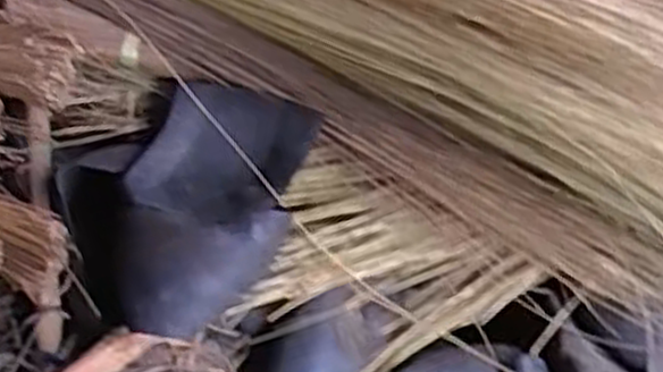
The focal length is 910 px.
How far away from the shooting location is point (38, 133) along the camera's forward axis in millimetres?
911

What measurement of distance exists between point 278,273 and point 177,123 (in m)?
0.187

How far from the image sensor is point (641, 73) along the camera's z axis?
0.876 metres

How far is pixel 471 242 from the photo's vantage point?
2.944 ft

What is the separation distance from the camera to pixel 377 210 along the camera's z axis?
903mm

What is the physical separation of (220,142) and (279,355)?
217mm

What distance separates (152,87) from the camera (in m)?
0.935

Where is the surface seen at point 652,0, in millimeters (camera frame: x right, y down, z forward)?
(297, -175, 921)

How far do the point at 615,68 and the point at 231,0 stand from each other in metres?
0.355

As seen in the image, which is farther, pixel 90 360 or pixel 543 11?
pixel 543 11

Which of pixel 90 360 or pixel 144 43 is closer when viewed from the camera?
pixel 90 360

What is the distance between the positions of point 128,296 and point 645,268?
18.48 inches

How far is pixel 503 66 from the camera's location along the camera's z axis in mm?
857

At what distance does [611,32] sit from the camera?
2.930 feet

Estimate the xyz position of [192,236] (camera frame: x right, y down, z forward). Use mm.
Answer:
(-121, 44, 785)

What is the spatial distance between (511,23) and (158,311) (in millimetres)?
418

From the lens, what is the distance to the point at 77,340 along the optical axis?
0.819 m

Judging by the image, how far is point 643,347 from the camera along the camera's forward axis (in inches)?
33.26

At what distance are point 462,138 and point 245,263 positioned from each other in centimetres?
24.3

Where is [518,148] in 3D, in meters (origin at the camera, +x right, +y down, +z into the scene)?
(0.159, -0.033, 0.831)
